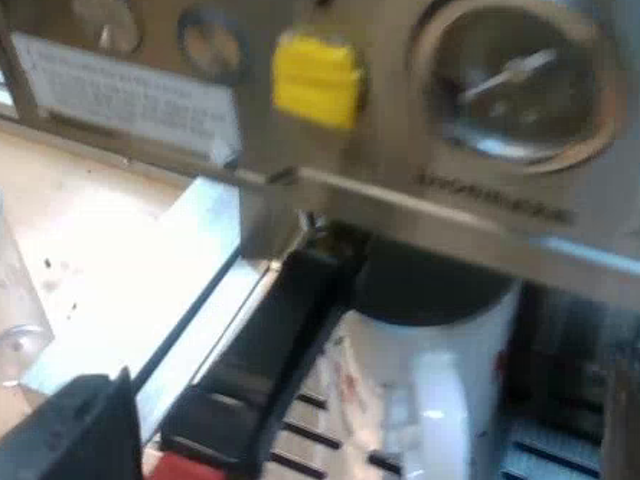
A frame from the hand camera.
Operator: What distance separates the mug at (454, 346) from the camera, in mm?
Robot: Roughly 313 mm.
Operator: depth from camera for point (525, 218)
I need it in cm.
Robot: Roughly 20.9 cm.
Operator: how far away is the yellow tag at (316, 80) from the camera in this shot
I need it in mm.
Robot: Roughly 200 mm.
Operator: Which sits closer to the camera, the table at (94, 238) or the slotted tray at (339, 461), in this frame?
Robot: The slotted tray.
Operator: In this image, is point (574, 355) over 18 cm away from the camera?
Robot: Yep.
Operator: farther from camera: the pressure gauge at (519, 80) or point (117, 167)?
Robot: Point (117, 167).
